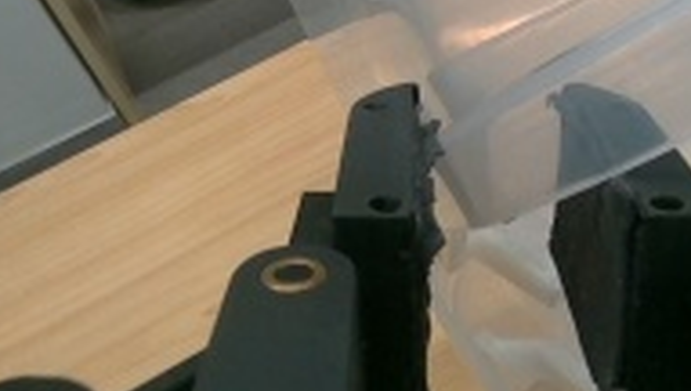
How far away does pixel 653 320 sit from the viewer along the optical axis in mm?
80

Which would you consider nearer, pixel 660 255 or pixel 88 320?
pixel 660 255

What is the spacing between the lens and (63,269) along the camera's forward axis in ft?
1.49

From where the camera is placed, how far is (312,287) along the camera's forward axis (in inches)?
2.87

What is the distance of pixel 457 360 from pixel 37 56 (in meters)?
1.32

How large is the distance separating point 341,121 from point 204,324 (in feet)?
0.47

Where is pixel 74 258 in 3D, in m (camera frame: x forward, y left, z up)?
(0.457, 0.149, -0.034)

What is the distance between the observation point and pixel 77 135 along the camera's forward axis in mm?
1580

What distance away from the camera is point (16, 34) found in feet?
4.67

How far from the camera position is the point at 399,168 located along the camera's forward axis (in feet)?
0.29

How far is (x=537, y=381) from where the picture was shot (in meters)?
0.32

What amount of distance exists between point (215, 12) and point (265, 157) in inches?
60.59

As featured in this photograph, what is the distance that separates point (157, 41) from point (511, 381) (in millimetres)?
1722

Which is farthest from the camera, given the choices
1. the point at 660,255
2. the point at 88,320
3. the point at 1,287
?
the point at 1,287

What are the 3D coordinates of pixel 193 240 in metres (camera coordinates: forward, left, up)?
(0.437, 0.080, -0.023)

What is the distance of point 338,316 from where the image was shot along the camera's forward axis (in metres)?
0.07

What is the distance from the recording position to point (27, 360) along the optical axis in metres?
0.42

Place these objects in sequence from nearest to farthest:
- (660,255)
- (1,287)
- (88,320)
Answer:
(660,255), (88,320), (1,287)

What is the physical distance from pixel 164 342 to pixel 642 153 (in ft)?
1.12

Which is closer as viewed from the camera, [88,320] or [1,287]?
[88,320]

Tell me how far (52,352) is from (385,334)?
1.212ft

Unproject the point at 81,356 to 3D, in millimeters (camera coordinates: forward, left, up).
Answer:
(405, 127, -77)
